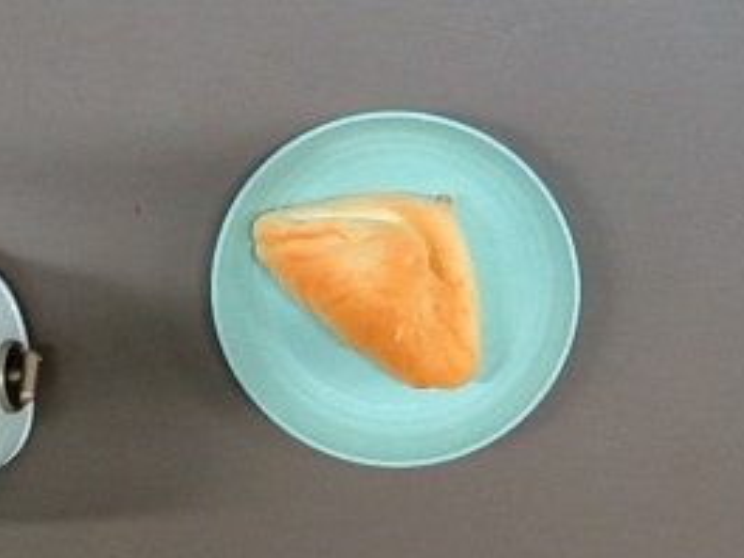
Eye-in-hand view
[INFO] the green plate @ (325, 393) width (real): 20.0 cm
